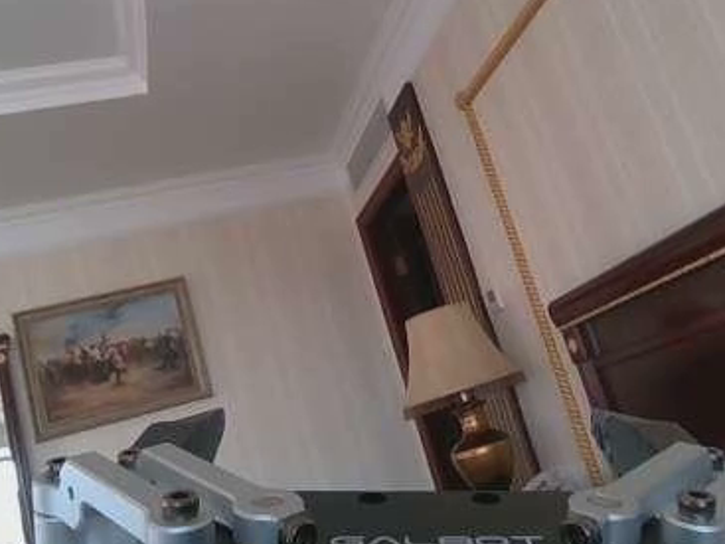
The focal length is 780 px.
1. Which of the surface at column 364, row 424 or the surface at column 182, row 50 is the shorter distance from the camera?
The surface at column 182, row 50.
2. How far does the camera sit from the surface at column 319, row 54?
Roughly 3.21 m.
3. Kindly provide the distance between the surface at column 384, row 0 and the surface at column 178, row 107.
0.99 m
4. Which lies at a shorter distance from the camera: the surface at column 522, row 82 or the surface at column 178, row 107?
The closer one is the surface at column 522, row 82.
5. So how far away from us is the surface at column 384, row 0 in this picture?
Roughly 2.96 m.
